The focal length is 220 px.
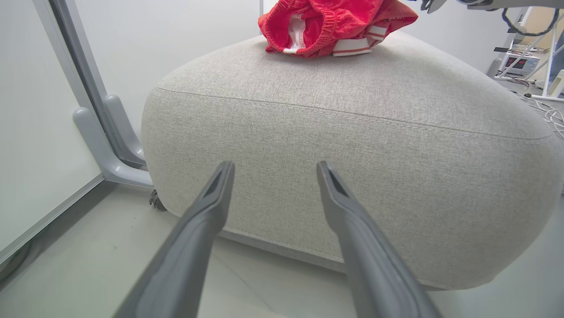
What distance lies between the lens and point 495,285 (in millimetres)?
383

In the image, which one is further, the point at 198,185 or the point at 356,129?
the point at 198,185

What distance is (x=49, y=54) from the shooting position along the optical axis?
1.225 ft

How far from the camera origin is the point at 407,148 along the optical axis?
8.50 inches

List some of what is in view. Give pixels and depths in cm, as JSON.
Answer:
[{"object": "grey frame leg", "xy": [98, 140], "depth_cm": 49.2}]

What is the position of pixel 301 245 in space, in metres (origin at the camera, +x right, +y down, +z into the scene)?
(0.028, 0.139, 0.318)

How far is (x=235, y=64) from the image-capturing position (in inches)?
12.02

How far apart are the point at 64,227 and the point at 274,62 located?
610 millimetres

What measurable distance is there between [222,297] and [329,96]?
0.39m

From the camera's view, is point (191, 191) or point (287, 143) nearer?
point (287, 143)

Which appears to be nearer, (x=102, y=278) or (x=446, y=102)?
(x=446, y=102)

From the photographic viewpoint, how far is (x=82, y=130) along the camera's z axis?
0.45 meters

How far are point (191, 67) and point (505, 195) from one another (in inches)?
16.30

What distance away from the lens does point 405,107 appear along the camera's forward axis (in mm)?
226

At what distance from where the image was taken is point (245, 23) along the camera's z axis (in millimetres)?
1121

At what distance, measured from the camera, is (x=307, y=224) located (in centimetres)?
28.8

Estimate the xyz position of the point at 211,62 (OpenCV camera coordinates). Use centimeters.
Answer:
(-10.7, -13.6, 32.3)

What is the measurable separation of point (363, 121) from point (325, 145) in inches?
1.84
